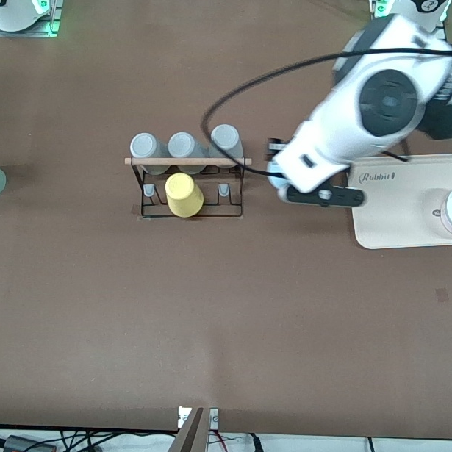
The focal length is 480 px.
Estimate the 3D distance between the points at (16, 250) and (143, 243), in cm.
28.6
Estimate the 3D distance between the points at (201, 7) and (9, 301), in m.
0.879
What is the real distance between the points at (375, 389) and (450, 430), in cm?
16.2
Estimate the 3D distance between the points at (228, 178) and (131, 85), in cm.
35.3
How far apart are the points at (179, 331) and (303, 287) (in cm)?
28.5
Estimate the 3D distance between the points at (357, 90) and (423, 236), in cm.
69.6
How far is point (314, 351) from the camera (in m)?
1.008
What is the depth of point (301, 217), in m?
1.105
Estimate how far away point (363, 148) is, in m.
0.534
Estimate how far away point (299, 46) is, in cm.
125.6
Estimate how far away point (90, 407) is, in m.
0.973
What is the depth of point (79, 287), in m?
1.053
